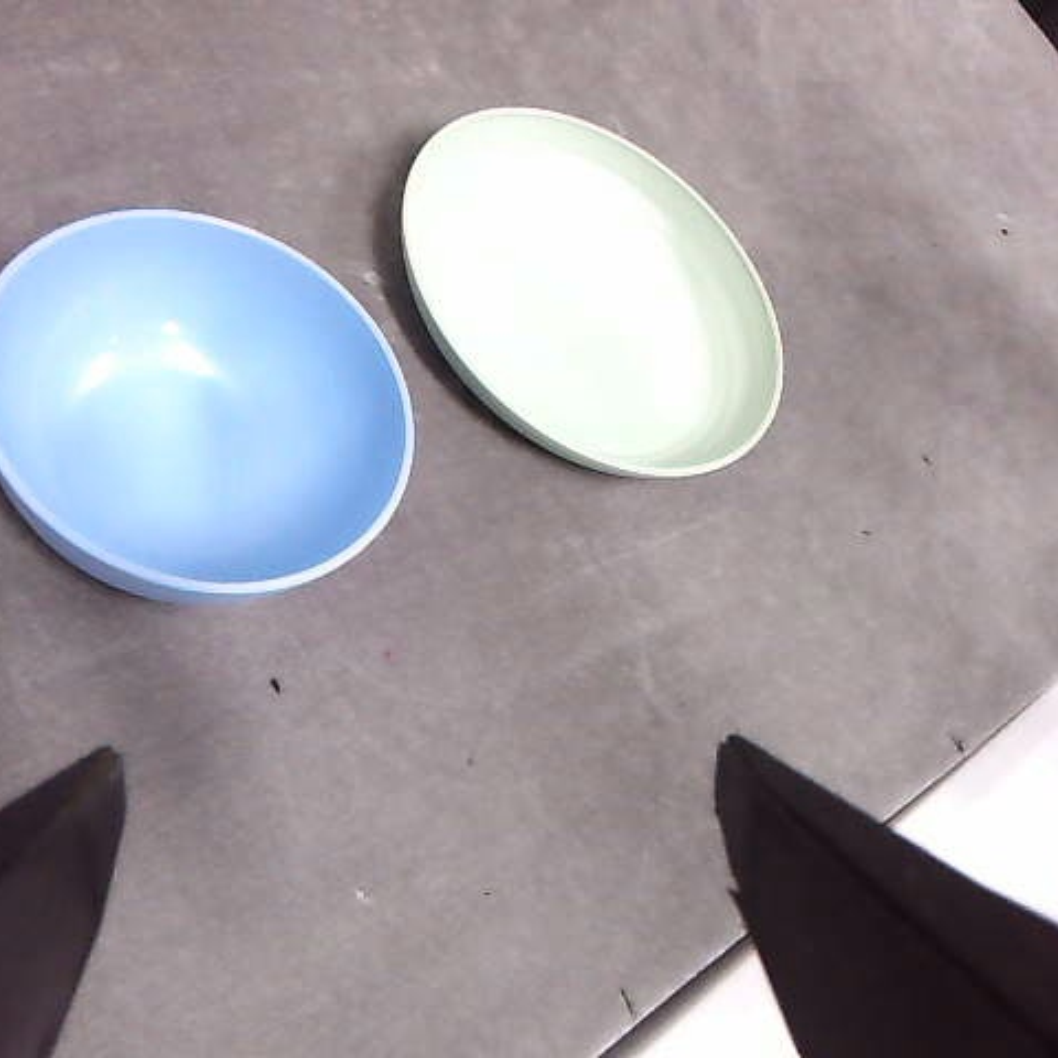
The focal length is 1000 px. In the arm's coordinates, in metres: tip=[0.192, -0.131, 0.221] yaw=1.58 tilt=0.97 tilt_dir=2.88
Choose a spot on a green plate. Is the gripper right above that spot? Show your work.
Green plate: at (587, 292)
Going straight down, the gripper lands at: (167, 991)
Error right in the image ≈ 0.155 m
Error up in the image ≈ 0.312 m
Image right, in the arm's axes = (cos(yaw), sin(yaw)) = (cos(1.58), sin(1.58)) = (-0.009, 1.000)
Image up, in the arm's axes = (-sin(yaw), cos(yaw)) = (-1.000, -0.009)
Move = error right × image right + error up × image up = 0.155 × (-0.009, 1.000) + 0.312 × (-1.000, -0.009) = (-0.313, 0.152) m
New position = tip + move = (0.192, -0.131) + (-0.313, 0.152) = (-0.121, 0.021) m
Distance to move = √((-0.313)² + 0.152²) = 0.348 m
Lined up (within 0.02 m)? 0.348 ≥ 0.02, so no
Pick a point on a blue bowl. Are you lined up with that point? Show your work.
Blue bowl: at (195, 413)
Going straight down, the gripper lands at: (167, 991)
Error right in the image ≈ -0.018 m (measured in the arm's xy plane; from this camera angle, the point appears right of the landing spot)
Error up in the image ≈ 0.185 m
Image right, in the arm's axes = (cos(yaw), sin(yaw)) = (cos(1.58), sin(1.58)) = (-0.009, 1.000)
Image up, in the arm's axes = (-sin(yaw), cos(yaw)) = (-1.000, -0.009)
Move = error right × image right + error up × image up = -0.018 × (-0.009, 1.000) + 0.185 × (-1.000, -0.009) = (-0.185, -0.020) m
New position = tip + move = (0.192, -0.131) + (-0.185, -0.020) = (0.007, -0.151) m
Distance to move = √((-0.185)² + (-0.020)²) = 0.186 m
Lined up (within 0.02 m)? 0.186 ≥ 0.02, so no
